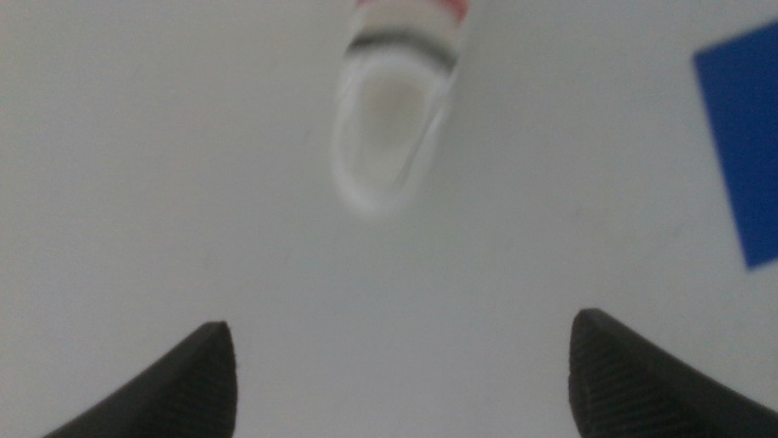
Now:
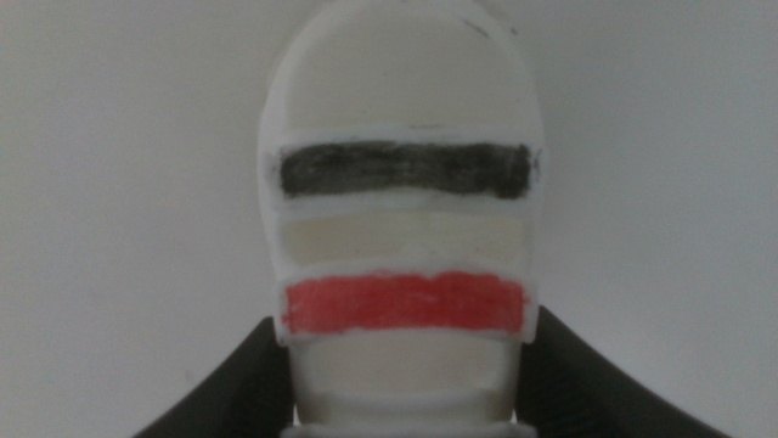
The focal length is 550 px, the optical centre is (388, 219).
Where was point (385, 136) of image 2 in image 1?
out of view
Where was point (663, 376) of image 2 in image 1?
[577, 175]
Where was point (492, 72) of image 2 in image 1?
out of view
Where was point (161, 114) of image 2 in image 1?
out of view
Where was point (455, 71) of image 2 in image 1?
out of view
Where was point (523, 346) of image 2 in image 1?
on the gripper
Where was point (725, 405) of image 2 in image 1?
[615, 201]
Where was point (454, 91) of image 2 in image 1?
out of view
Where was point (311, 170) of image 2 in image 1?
out of view
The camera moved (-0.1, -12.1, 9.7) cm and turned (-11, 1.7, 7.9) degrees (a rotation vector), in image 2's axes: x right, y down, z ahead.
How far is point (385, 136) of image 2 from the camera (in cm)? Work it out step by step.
Match in image 1: out of view, so can't triangulate
Depth by eye: about 8.7 cm
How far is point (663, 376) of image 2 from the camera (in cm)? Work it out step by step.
Match in image 1: (577, 175)
Lens distortion: small
Corrected for the turn = (577, 175) rotated by (11, -1.7, -7.9) degrees = (550, 41)
Parallax in y = 41 - 376 = -335 px
Pixels from centre = 41 - 219 = -178 px
Depth = (focal length * move down - pixels from centre * move ahead) / parallax = (550 * (-12.1) - (-178) * 9.7) / (-335) = (-6655 - (-1726.6)) / (-335) = -4928.4 / (-335) = 14.7 cm
